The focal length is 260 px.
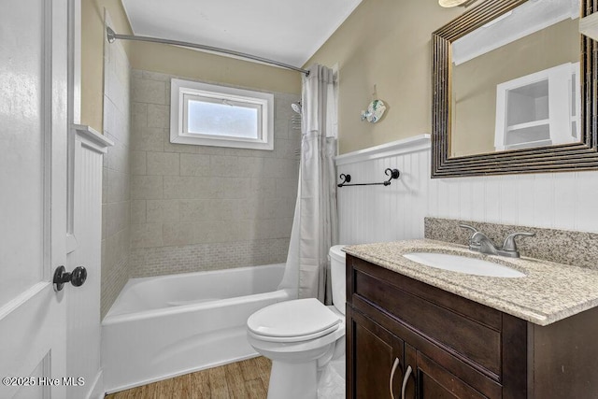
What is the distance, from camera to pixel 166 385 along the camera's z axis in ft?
5.41

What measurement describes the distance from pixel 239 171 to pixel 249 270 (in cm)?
99

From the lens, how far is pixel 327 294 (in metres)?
2.11

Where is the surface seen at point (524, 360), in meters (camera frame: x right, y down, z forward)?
(0.47, 0.33, 0.55)

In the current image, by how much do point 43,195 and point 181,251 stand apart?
1852 millimetres

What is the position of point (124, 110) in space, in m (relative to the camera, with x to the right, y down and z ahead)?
(-1.35, -0.69, 2.04)

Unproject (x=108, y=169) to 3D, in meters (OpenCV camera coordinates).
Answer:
(-1.19, -0.19, 1.66)

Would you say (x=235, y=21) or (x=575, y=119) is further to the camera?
(x=235, y=21)

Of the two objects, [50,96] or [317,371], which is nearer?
[50,96]

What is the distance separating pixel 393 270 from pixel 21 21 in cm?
117

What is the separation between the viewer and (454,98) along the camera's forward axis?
124 centimetres

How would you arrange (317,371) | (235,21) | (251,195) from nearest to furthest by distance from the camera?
(317,371) → (235,21) → (251,195)

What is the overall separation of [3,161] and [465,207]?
60.1 inches

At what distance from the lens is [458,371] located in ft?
2.24

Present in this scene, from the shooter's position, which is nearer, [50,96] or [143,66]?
[50,96]

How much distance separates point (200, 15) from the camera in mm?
2029

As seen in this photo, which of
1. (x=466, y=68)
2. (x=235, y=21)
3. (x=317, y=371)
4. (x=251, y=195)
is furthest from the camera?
(x=251, y=195)

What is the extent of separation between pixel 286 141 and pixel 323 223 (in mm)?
1161

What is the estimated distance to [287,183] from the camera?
2.84 meters

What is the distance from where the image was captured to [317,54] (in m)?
2.51

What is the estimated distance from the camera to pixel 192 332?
5.82ft

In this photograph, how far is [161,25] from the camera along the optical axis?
2158mm

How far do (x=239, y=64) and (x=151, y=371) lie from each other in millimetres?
2636
